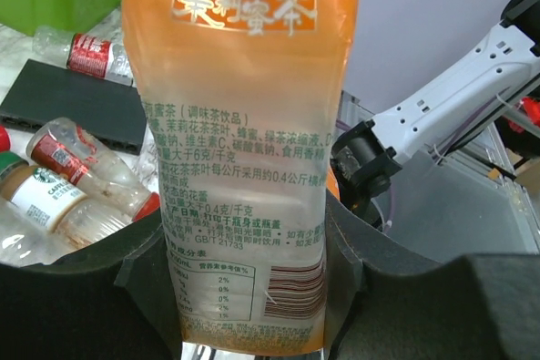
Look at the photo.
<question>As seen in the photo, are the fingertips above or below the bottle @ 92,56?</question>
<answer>Below</answer>
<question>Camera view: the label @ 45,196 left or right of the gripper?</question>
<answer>Left</answer>
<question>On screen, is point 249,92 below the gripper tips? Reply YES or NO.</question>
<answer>NO</answer>
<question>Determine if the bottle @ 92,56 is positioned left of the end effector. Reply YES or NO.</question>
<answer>YES</answer>
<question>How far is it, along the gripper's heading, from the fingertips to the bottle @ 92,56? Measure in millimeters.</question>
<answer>Roughly 312 mm</answer>
